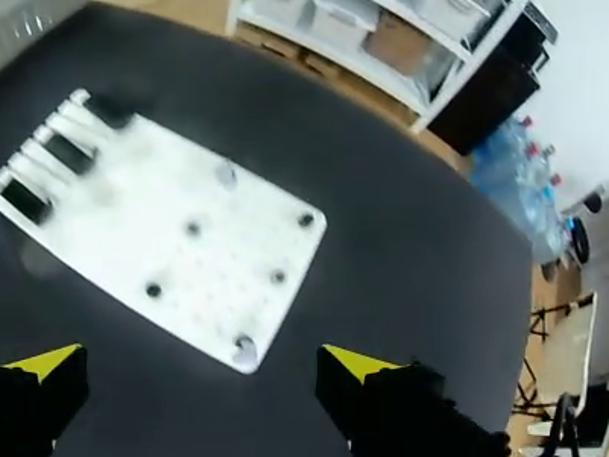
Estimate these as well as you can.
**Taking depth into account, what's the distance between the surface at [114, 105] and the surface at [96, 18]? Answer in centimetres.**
~23.9 cm

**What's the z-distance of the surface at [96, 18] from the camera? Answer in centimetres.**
~32.4 cm

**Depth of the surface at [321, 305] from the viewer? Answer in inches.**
~11.0 in

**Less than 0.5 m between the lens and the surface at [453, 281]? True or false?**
true

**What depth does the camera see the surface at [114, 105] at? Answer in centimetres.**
~24.7 cm

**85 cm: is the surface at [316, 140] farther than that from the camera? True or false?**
false

